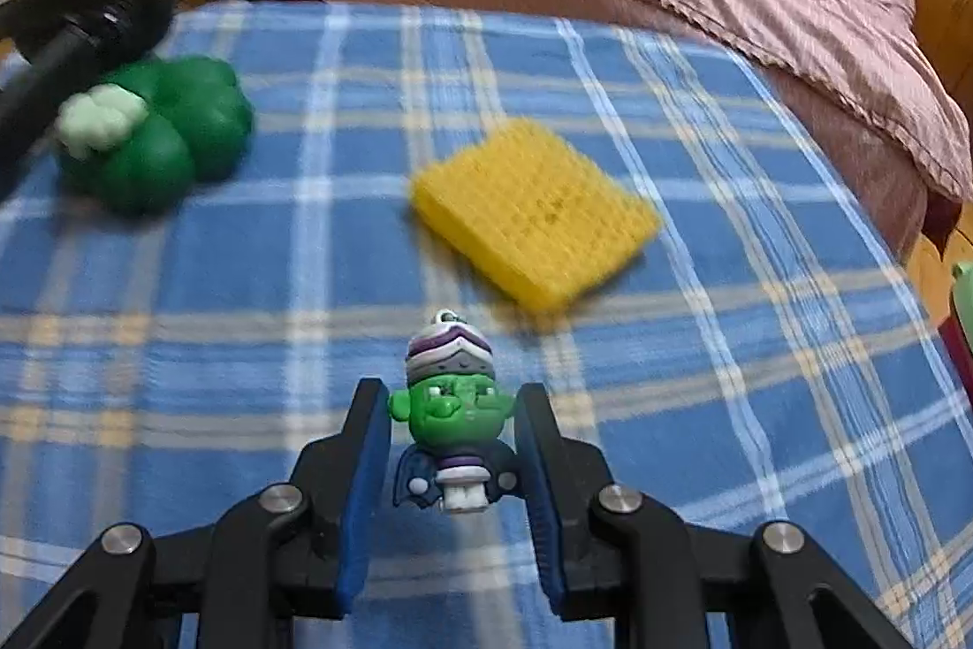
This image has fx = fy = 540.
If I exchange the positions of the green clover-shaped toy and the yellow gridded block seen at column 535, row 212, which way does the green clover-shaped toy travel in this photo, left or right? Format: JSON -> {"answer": "right"}
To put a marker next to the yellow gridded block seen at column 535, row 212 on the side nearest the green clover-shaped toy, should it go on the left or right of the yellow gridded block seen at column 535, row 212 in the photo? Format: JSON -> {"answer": "left"}
